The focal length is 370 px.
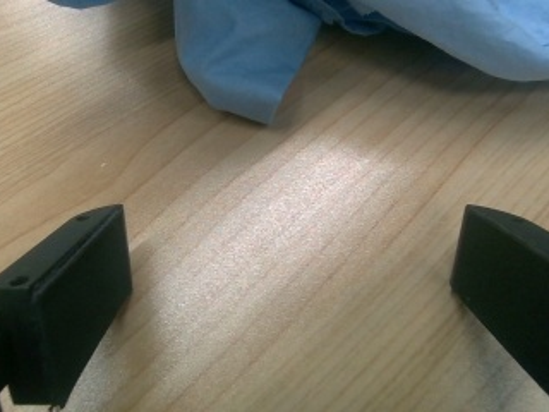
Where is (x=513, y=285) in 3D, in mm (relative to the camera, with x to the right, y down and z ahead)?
(46, 15, 74)

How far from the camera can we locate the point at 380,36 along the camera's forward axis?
14.4 cm

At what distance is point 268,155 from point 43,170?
0.071m

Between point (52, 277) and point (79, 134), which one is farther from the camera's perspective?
point (79, 134)

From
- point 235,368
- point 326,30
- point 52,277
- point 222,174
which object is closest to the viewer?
point 52,277

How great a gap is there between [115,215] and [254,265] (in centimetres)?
3.9

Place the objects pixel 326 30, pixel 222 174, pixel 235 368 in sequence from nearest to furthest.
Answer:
pixel 235 368, pixel 222 174, pixel 326 30

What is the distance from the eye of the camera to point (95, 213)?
0.082m

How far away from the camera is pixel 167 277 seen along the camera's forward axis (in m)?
0.100

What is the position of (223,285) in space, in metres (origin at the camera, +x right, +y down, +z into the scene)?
(-0.014, 0.021, 0.100)

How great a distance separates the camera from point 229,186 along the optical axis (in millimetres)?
113

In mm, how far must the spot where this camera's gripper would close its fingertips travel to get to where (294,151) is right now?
25

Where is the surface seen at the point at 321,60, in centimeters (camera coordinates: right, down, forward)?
(1.7, -5.3, 13.7)

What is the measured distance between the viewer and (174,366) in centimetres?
9.1

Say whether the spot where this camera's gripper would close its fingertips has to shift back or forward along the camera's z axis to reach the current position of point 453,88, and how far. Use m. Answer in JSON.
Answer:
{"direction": "forward", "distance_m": 0.019}

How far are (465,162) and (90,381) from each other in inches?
4.87

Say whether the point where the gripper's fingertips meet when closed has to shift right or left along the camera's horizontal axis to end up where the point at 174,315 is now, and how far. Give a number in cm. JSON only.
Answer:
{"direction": "left", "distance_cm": 3.1}

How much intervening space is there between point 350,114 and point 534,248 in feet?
0.239

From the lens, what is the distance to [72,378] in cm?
6.6

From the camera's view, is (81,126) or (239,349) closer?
(239,349)

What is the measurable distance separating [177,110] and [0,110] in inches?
2.41

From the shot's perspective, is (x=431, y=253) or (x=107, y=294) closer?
(x=107, y=294)

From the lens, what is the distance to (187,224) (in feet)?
0.352

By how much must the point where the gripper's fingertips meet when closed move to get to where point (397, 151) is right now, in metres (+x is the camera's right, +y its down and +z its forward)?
(0.035, -0.025, 0.007)

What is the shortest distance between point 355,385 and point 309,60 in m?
0.108

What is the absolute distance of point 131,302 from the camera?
97 millimetres

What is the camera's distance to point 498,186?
0.382 ft
